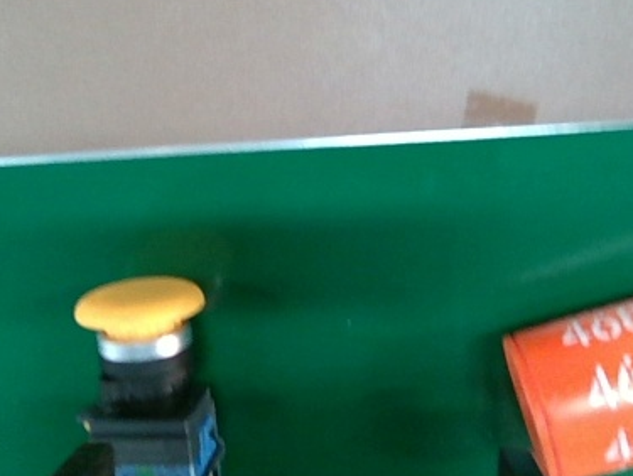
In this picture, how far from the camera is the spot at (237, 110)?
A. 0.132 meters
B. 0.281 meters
B
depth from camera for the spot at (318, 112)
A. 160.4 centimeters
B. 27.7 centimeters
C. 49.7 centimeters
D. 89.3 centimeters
B
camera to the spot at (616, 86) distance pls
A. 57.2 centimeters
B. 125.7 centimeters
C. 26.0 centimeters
C
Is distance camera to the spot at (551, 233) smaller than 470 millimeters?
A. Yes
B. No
A
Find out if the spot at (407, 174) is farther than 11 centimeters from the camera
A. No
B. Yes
B
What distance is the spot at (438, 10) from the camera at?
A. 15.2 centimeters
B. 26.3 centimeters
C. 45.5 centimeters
B
